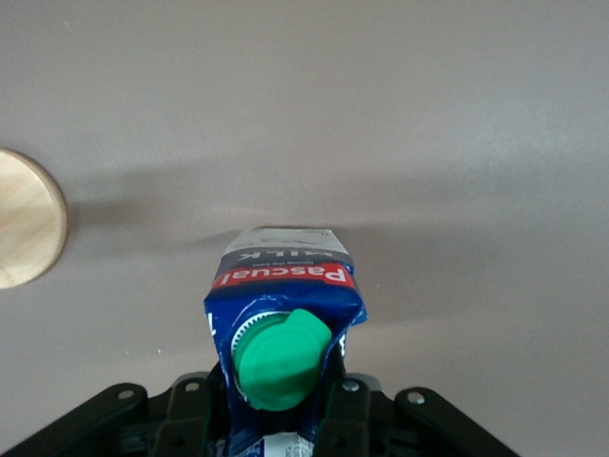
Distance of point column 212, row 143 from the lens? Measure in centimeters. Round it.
32

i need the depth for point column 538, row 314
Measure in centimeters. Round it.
35

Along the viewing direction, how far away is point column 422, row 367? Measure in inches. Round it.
14

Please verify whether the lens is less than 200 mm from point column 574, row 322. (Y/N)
N

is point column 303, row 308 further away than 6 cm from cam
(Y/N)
Y

